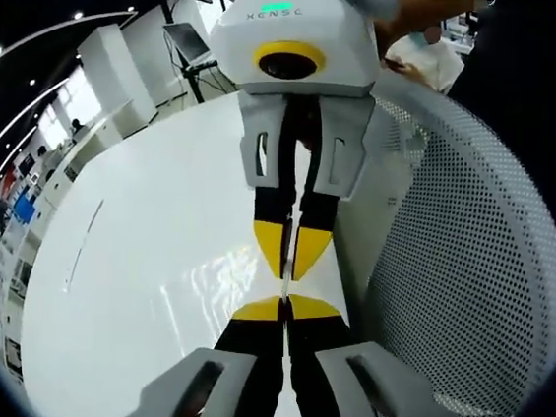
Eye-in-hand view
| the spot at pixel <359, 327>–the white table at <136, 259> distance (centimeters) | 34 |
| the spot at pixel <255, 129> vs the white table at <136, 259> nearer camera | spot at pixel <255, 129> |
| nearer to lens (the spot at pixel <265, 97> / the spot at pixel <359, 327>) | spot at pixel <265, 97> |
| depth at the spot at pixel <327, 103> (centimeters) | 10 |
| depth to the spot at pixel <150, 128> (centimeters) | 71 |
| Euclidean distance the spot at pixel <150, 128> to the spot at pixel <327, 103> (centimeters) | 88 |
